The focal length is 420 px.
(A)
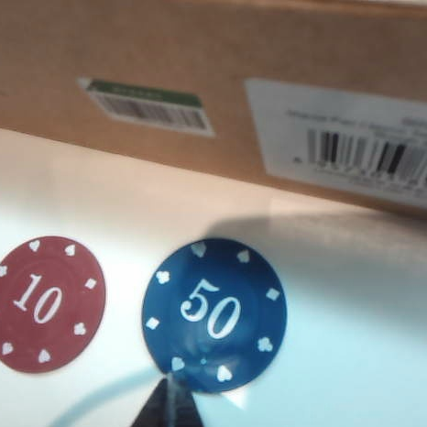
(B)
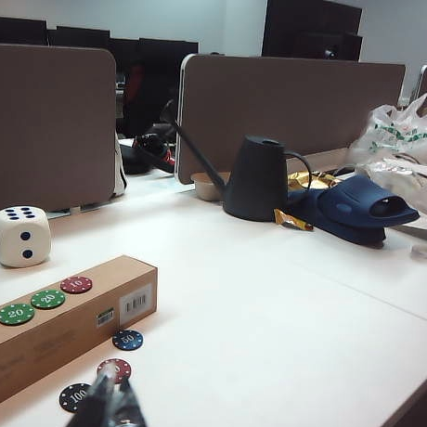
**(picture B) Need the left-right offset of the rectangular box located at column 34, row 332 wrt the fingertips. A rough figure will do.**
0.12 meters left.

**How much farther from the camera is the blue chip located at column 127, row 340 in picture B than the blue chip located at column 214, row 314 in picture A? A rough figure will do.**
0.42 meters.

